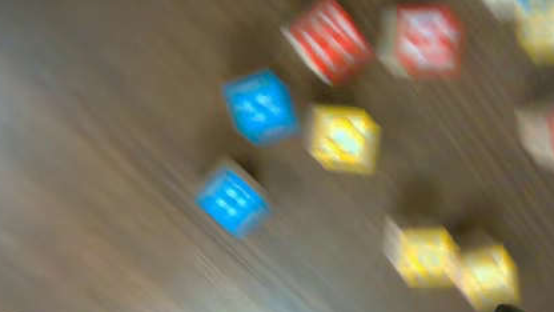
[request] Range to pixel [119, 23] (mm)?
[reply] about 265 mm
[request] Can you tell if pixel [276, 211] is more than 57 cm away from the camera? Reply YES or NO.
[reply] NO
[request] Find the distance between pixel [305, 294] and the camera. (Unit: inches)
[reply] about 12.5 in
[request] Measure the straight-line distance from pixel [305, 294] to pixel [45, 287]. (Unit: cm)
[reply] about 19.2 cm
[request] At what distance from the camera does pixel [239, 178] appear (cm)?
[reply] about 26.2 cm
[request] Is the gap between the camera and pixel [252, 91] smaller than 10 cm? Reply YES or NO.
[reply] NO
